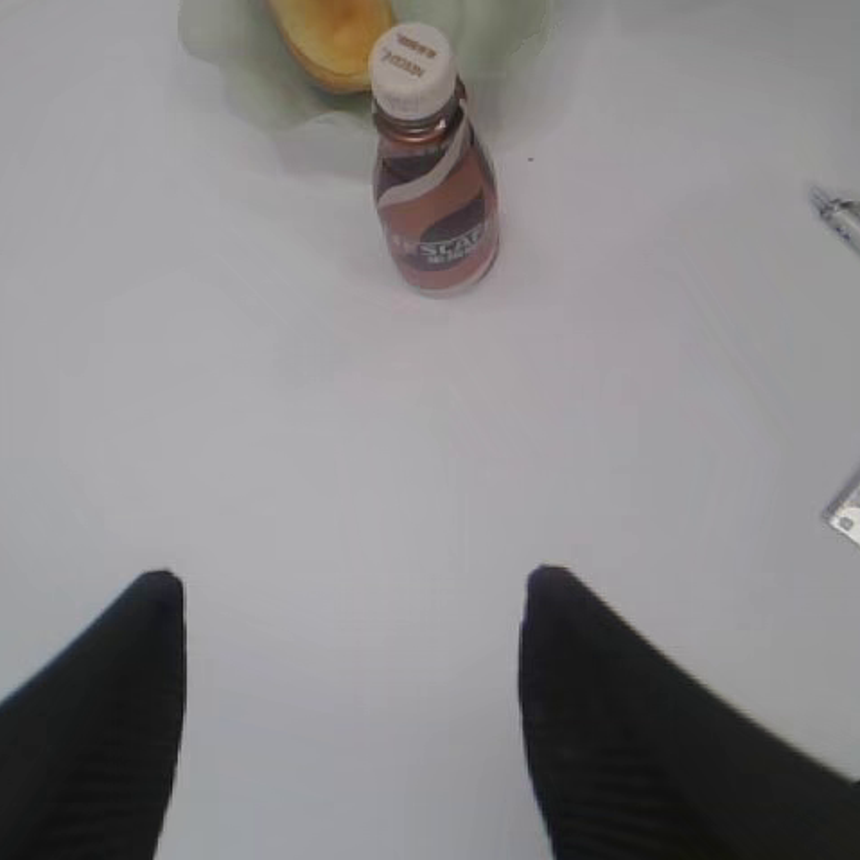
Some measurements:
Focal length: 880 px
fingertip move to the coffee bottle @ (435, 187) (metres; positive means right and up and forward) = (+0.04, +0.02, +0.28)
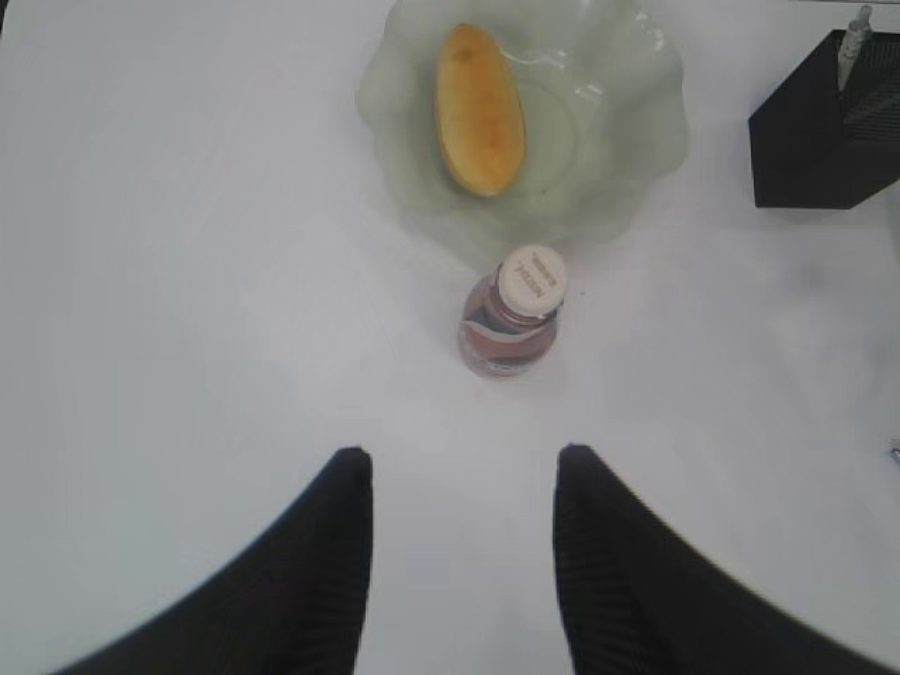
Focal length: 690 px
fingertip move to the pen holder @ (823, 144) (metres; count right and up and forward as positive) = (+0.22, +0.02, +0.33)
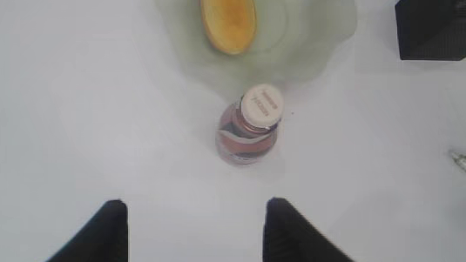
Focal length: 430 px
fingertip move to the bread @ (226, 0) (metres; count right and up and forward as positive) = (+0.04, +0.02, +0.37)
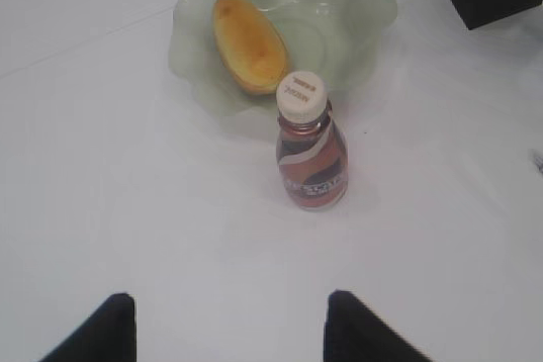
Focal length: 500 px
fingertip move to the bread @ (252, 49) (metres; positive means right and up and forward) = (+0.03, +0.03, +0.38)
